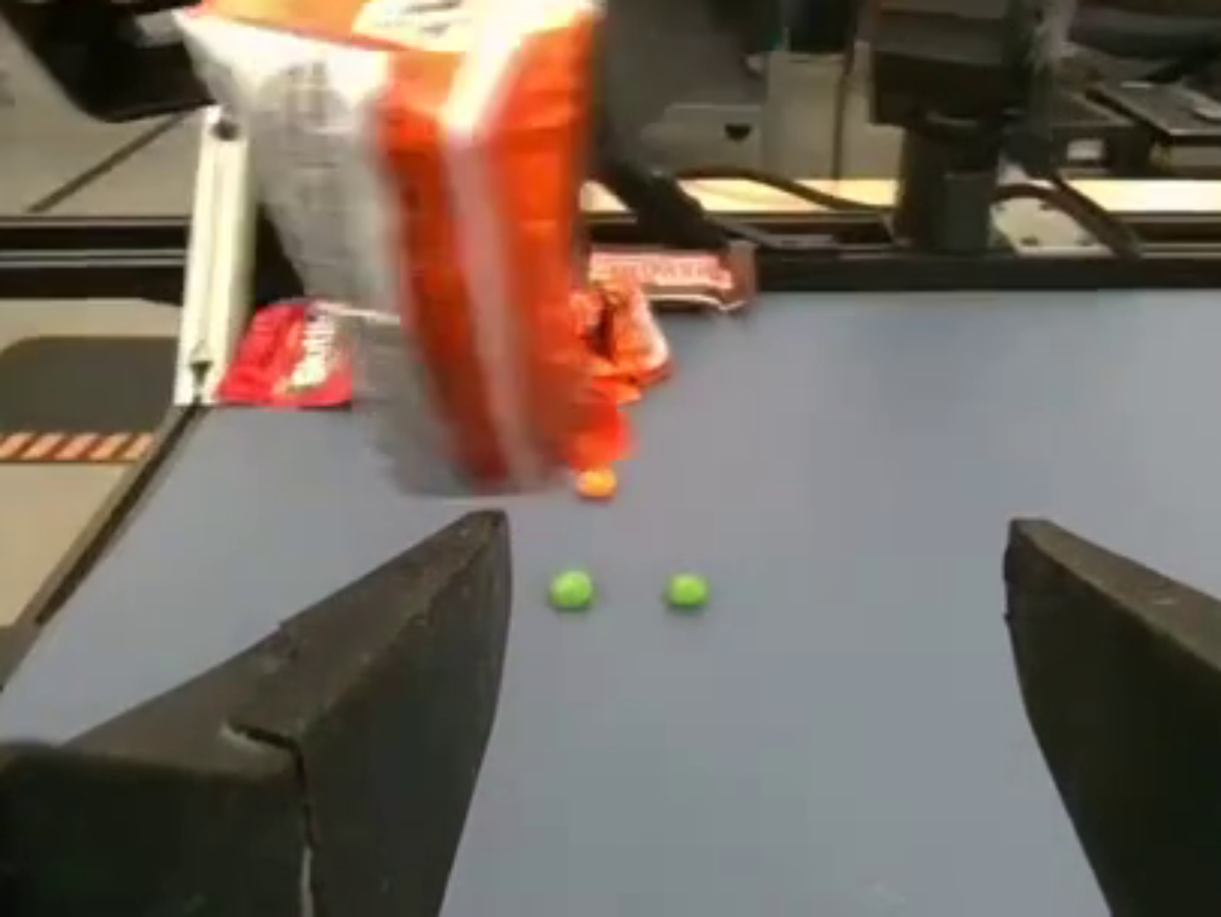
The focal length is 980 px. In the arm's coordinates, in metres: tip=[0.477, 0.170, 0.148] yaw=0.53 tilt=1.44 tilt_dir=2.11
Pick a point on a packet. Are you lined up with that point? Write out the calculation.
Packet: at (428, 230)
Where the gripper would land, going straight down: below the image
Gap right in the image ≈ -0.025 m
Gap up in the image ≈ -0.019 m, after correcting for the viewing angle (in raw pixels, the point is above the landing spot)
Image right, in the arm's axes = (cos(yaw), sin(yaw)) = (cos(0.53), sin(0.53)) = (0.863, 0.506)
Image up, in the arm's axes = (-sin(yaw), cos(yaw)) = (-0.506, 0.863)
Move = gap right × image right + gap up × image up = -0.025 × (0.863, 0.506) + (-0.019) × (-0.506, 0.863) = (-0.012, -0.029) m
New position = tip + move = (0.477, 0.170) + (-0.012, -0.029) = (0.465, 0.141) m
Distance to move = √((-0.012)² + (-0.029)²) = 0.031 m
Lined up (within 0.02 m)? 0.031 ≥ 0.02, so no
